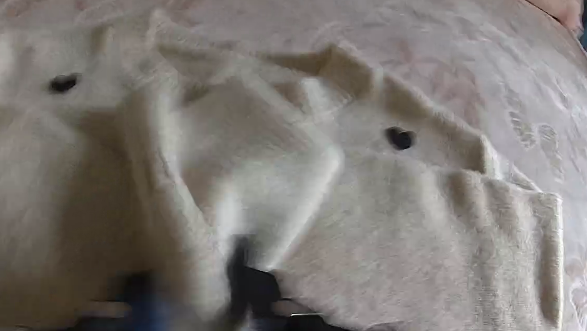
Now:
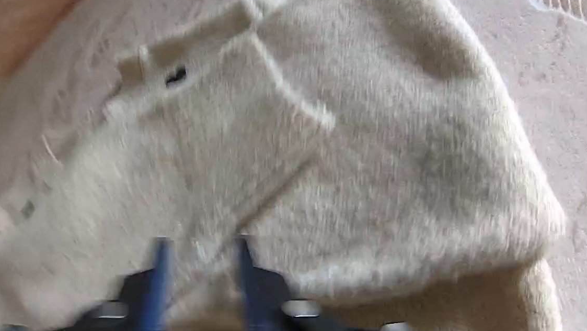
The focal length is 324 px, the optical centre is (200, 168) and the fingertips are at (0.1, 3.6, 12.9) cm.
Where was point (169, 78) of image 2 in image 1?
[386, 129]
